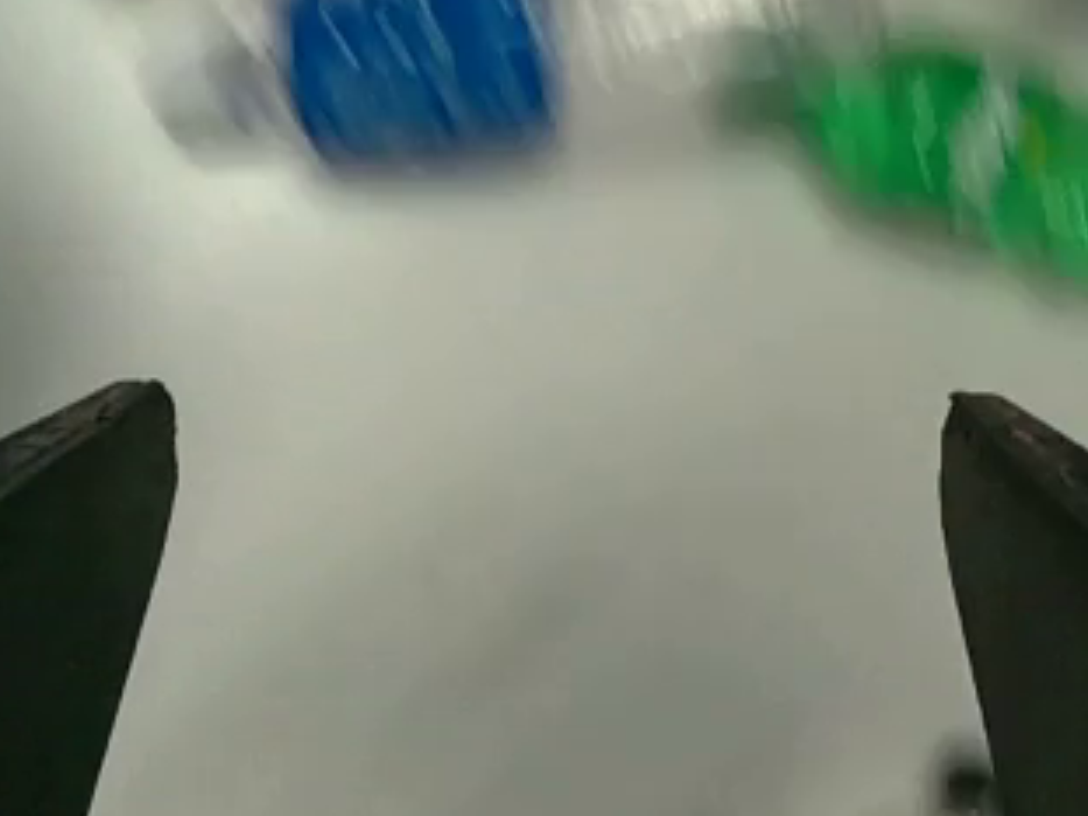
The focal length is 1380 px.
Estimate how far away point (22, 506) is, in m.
0.11
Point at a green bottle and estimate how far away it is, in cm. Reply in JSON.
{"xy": [1072, 187], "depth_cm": 42.3}
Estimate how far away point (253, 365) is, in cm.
42.4
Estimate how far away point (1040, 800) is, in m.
0.12
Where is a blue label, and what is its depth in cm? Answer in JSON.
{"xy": [411, 22], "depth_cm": 37.8}
